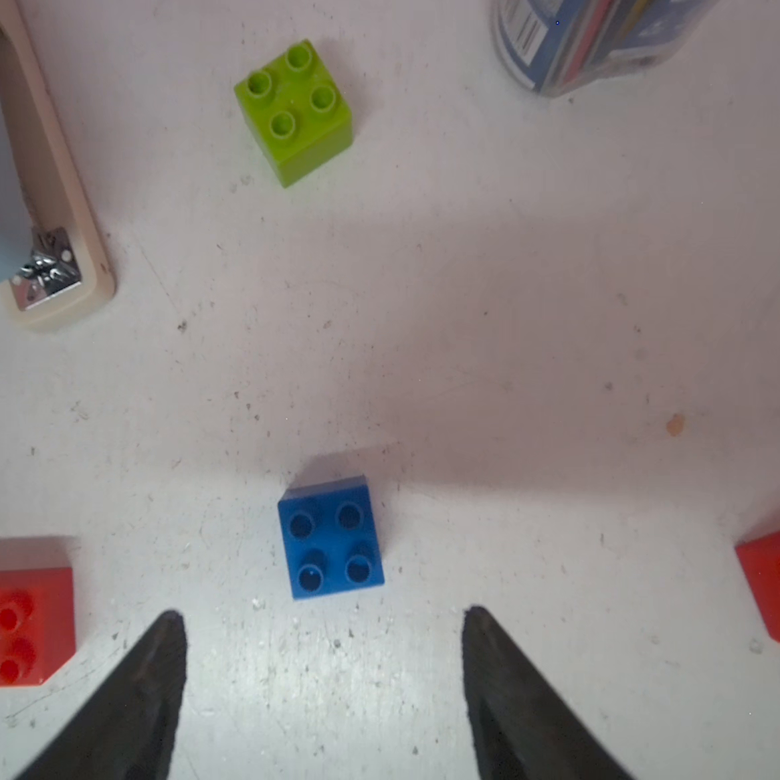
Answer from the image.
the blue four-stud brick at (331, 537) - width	3.2 centimetres
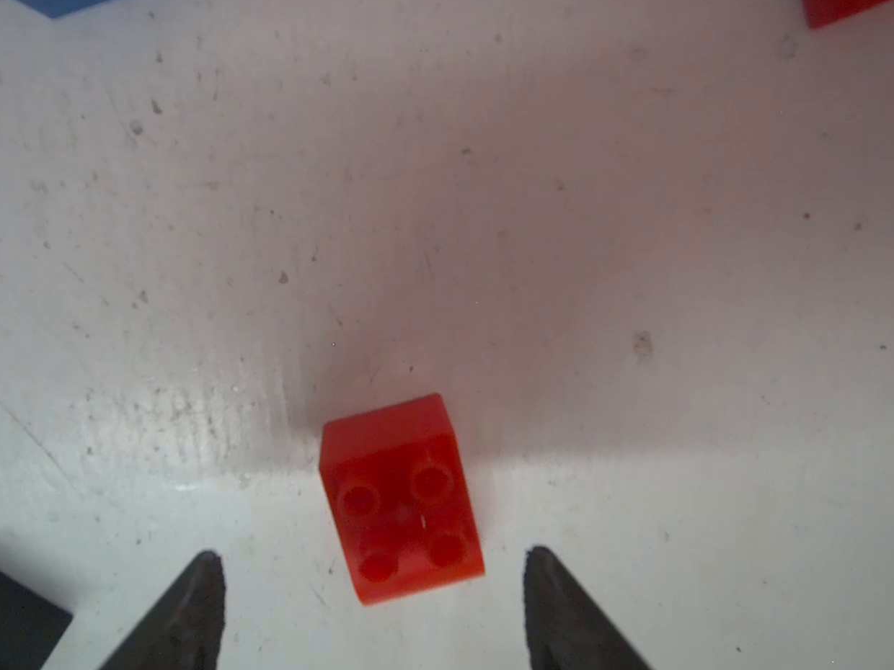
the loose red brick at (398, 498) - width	3.0 centimetres
